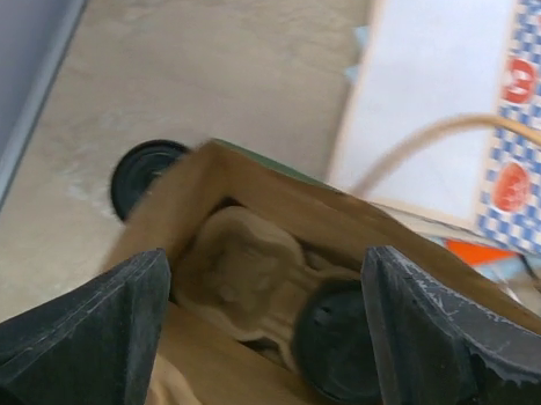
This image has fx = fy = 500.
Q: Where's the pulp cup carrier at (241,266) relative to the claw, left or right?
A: left
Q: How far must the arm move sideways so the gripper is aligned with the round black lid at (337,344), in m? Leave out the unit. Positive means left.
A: -0.039
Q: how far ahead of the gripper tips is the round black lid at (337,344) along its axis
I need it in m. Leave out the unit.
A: 0.067
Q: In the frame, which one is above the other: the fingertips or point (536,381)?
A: the fingertips
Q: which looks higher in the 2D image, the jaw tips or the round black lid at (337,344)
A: the jaw tips
